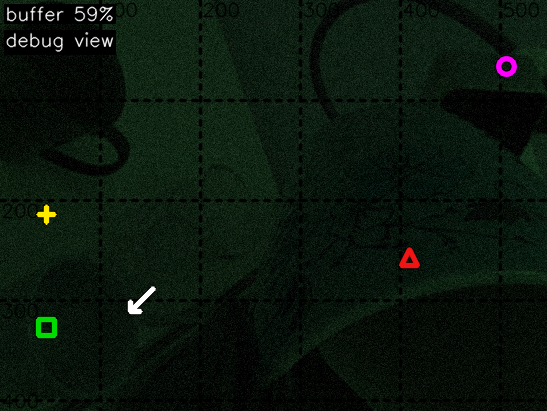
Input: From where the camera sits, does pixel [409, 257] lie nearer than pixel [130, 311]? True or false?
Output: true
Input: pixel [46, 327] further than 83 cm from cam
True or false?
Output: false
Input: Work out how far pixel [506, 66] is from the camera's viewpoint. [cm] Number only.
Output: 24.7
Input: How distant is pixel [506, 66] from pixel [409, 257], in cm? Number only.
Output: 17.1
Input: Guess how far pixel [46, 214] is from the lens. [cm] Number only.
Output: 50.4
